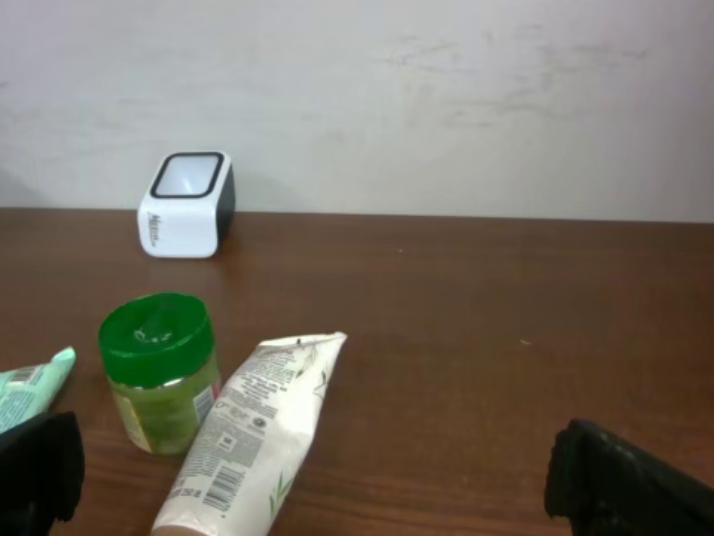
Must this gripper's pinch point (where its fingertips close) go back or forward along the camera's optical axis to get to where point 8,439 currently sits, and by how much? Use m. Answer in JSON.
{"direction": "back", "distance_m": 0.022}

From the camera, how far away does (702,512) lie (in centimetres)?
6.6

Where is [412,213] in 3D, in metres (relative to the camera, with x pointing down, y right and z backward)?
(-0.070, 0.070, -0.632)

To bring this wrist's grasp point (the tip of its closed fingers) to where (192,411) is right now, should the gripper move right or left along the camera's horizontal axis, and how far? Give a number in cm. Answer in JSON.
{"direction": "left", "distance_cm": 8.9}

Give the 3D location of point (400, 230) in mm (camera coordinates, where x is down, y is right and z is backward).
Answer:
(-46, 52, -595)

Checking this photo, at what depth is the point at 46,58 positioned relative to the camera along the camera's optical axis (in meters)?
0.567

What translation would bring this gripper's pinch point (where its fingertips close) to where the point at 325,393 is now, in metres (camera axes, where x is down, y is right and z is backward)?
(0.050, -0.012, -0.230)

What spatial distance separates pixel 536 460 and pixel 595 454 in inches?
9.53

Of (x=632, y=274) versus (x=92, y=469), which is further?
(x=632, y=274)

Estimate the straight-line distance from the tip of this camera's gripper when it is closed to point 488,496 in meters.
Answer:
0.224

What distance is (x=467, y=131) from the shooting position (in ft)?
1.882

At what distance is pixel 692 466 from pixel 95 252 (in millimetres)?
579

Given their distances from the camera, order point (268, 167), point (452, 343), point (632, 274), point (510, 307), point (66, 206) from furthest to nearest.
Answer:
point (66, 206) → point (268, 167) → point (632, 274) → point (510, 307) → point (452, 343)

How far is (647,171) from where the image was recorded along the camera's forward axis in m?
0.579

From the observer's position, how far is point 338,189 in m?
0.623

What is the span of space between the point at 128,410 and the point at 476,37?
488 mm

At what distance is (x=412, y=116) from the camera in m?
0.571

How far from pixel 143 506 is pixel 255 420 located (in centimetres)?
7.9

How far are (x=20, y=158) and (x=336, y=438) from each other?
62.7cm

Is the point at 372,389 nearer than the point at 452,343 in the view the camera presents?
Yes

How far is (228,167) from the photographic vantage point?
0.560 m

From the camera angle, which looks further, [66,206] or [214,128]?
[66,206]

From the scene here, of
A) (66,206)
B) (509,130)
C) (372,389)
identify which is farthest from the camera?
(66,206)

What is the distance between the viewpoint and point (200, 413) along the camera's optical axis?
0.286 meters

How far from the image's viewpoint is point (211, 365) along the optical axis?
0.290 metres

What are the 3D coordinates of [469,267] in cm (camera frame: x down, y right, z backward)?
(-0.1, 11.4, -51.3)

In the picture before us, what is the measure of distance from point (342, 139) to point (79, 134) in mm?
357
